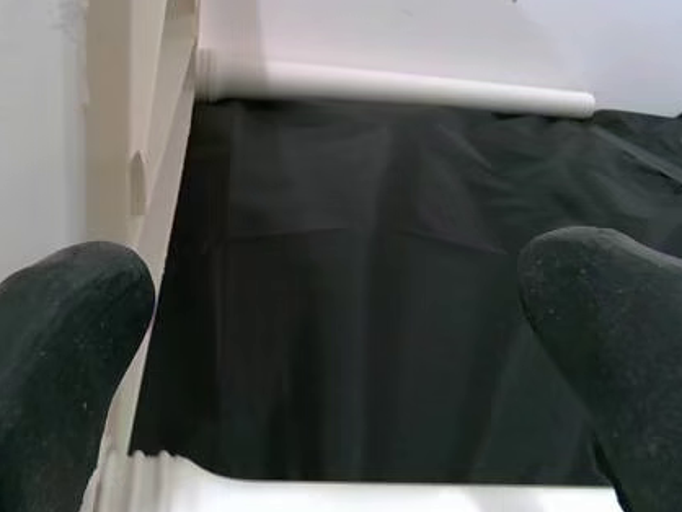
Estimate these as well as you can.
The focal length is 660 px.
Less than 11 centimeters from the camera: is that where point (358, 442) is? Answer in JSON.
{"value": false}

how far between point (216, 421) and point (630, 322)
Use centimeters. A rough figure will do. Answer in JSON.
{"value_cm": 14}

Of point (630, 322) and point (265, 385), which sits deeper in the scene? Answer in JSON.
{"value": "point (265, 385)"}

